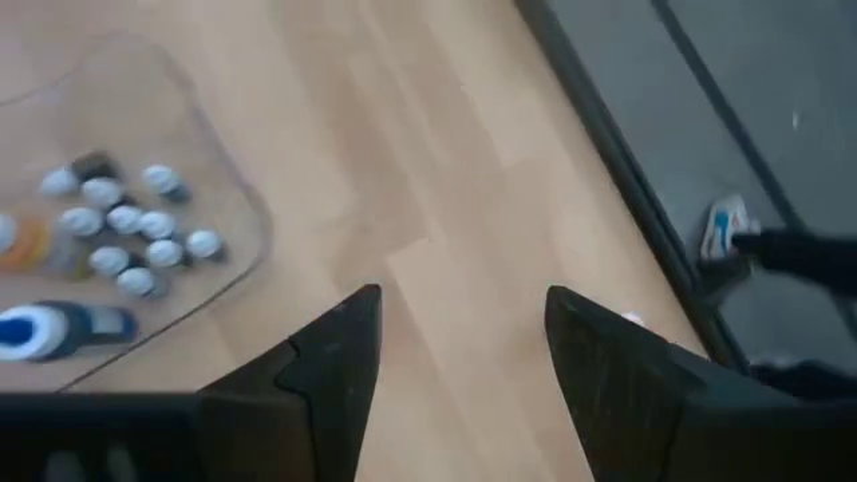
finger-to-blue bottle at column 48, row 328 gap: 22.7 centimetres
